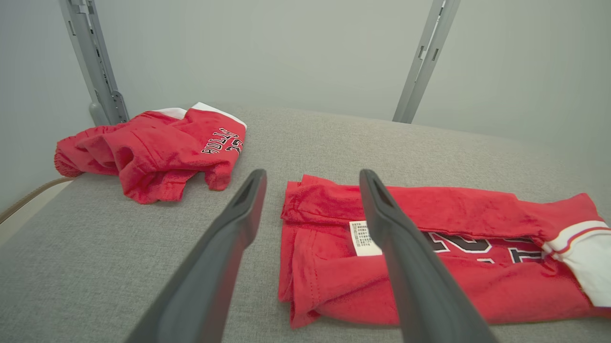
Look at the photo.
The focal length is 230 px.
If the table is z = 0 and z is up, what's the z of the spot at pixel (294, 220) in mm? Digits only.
15
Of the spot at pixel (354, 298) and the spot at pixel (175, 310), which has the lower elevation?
spot at pixel (354, 298)
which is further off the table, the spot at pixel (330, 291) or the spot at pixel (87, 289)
spot at pixel (330, 291)
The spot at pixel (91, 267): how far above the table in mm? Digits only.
0
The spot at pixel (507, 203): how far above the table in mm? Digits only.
38
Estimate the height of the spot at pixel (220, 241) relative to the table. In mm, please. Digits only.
143
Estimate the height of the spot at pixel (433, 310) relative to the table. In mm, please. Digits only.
149
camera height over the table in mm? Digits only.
206
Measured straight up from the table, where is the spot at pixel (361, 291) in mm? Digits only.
23
